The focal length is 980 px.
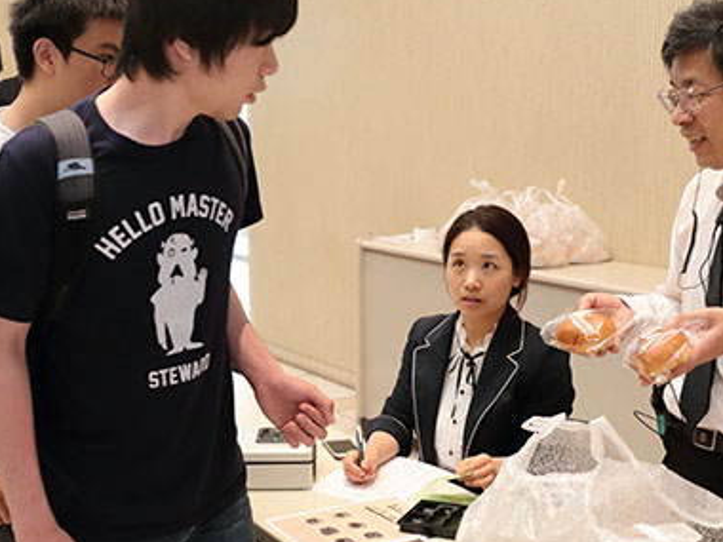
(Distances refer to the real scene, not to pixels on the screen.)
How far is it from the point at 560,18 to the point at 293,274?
103 inches

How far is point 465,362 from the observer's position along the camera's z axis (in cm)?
243

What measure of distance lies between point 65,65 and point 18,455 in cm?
80

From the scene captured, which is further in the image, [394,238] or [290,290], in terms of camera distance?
[290,290]

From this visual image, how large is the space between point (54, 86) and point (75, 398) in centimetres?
71

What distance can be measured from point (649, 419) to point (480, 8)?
94.0 inches

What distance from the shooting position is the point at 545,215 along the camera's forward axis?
4.00 metres

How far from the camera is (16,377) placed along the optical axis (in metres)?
1.24

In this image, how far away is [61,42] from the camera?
5.69 feet

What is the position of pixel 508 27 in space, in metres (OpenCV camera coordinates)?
(0.69, -1.14, 4.60)

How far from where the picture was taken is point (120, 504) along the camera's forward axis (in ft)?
4.39

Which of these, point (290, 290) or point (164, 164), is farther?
point (290, 290)

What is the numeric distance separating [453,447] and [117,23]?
128 cm

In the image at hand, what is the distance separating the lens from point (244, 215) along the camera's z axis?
1584 millimetres

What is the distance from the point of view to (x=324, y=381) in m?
6.05

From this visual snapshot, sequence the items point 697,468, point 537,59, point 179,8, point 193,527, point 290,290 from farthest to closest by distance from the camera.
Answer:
point 290,290 → point 537,59 → point 697,468 → point 193,527 → point 179,8

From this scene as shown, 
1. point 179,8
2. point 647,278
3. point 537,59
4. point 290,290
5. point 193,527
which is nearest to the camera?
point 179,8

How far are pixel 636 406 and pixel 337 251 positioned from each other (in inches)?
110

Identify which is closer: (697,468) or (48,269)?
(48,269)

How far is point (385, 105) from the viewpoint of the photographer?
5.42 meters

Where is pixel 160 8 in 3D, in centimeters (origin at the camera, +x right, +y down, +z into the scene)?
(-25, -32, 120)

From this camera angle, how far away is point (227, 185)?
1.43 metres

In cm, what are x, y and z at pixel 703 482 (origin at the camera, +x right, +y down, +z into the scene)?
(65, 40, 188)
